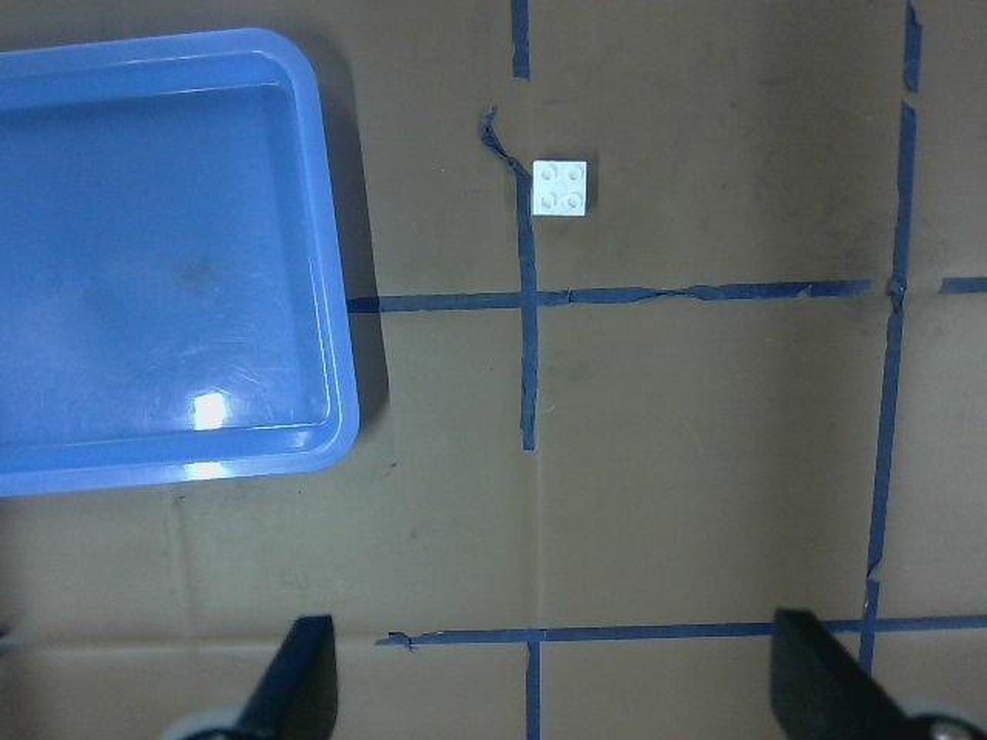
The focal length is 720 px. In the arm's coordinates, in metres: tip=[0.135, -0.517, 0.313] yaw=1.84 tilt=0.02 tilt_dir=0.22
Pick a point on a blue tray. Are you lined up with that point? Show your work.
Blue tray: at (176, 332)
Going straight down, the gripper lands at: (516, 394)
Gap right in the picture ≈ -0.220 m
Gap up in the picture ≈ 0.047 m
Picture right, in the arm's axes = (cos(yaw), sin(yaw)) = (cos(1.84), sin(1.84)) = (-0.266, 0.964)
Picture up, in the arm's axes = (-sin(yaw), cos(yaw)) = (-0.964, -0.266)
Move = gap right · picture right + gap up · picture up = -0.220 · (-0.266, 0.964) + 0.047 · (-0.964, -0.266) = (0.013, -0.225) m
New position = tip + move = (0.135, -0.517) + (0.013, -0.225) = (0.148, -0.742) m
Length of the move = √(0.013² + (-0.225)²) = 0.225 m
Lined up (within 0.02 m)? 0.225 ≥ 0.02, so no
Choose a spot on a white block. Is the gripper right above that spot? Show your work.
White block: at (560, 181)
Going straight down, the gripper lands at: (516, 394)
Gap right in the picture ≈ 0.028 m
Gap up in the picture ≈ 0.133 m
Picture right, in the arm's axes = (cos(yaw), sin(yaw)) = (cos(1.84), sin(1.84)) = (-0.266, 0.964)
Picture up, in the arm's axes = (-sin(yaw), cos(yaw)) = (-0.964, -0.266)
Move = gap right · picture right + gap up · picture up = 0.028 · (-0.266, 0.964) + 0.133 · (-0.964, -0.266) = (-0.136, -0.008) m
New position = tip + move = (0.135, -0.517) + (-0.136, -0.008) = (-0.001, -0.525) m
Length of the move = √((-0.136)² + (-0.008)²) = 0.136 m
Lined up (within 0.02 m)? 0.136 ≥ 0.02, so no
